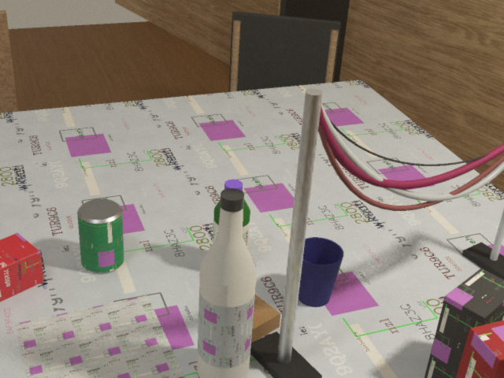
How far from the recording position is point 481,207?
1.489 m

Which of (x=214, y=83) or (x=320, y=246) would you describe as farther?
(x=214, y=83)

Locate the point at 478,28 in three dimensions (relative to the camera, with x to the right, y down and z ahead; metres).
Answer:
(0.975, -0.690, 3.070)

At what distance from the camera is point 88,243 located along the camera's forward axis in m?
1.190

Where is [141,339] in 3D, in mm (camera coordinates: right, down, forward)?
(-169, 230, 1091)

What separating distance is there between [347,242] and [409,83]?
227.5cm

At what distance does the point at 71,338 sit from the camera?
1.083 m

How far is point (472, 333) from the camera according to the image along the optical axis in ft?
2.987

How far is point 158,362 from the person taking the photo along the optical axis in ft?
3.447

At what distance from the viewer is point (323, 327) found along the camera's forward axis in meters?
1.138

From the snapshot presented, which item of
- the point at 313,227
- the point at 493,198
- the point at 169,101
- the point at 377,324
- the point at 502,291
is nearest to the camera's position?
the point at 502,291

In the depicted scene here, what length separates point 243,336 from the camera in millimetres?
978

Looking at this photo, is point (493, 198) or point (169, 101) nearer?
point (493, 198)

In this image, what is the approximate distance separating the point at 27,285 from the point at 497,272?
2.667 ft

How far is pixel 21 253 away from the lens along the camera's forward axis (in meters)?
1.153

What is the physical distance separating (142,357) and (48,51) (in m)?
3.918

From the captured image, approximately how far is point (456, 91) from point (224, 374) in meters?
2.552
